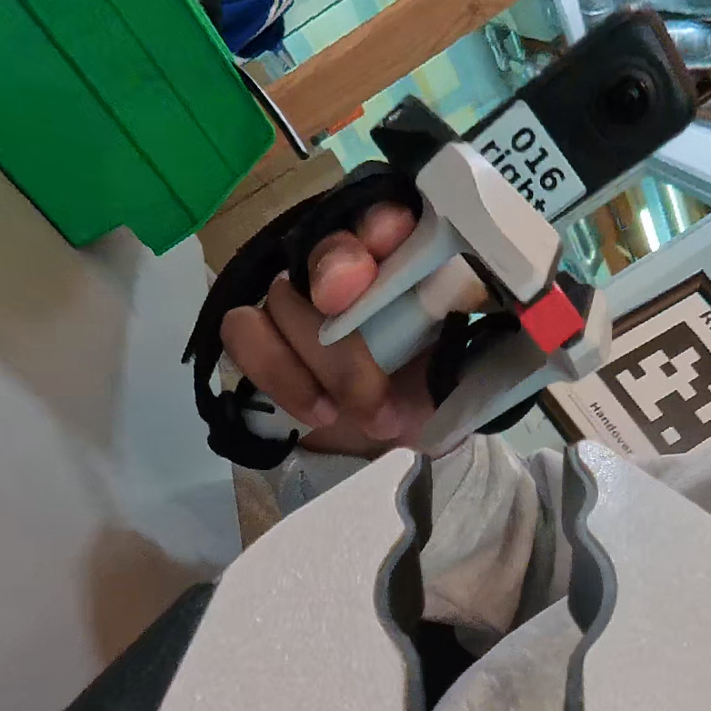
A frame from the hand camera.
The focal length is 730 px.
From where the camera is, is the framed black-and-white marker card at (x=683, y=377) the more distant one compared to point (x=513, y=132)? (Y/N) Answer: Y
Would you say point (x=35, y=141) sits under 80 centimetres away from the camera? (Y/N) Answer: Y
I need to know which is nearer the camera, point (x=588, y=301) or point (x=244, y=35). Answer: Of point (x=588, y=301) and point (x=244, y=35), the camera is closer to point (x=588, y=301).
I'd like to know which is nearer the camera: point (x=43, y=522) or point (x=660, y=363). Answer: Between point (x=660, y=363) and point (x=43, y=522), the nearer to the camera turns out to be point (x=43, y=522).
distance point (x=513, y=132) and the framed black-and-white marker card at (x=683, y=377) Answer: The distance separating point (x=513, y=132) and the framed black-and-white marker card at (x=683, y=377) is roughly 71.8 centimetres.
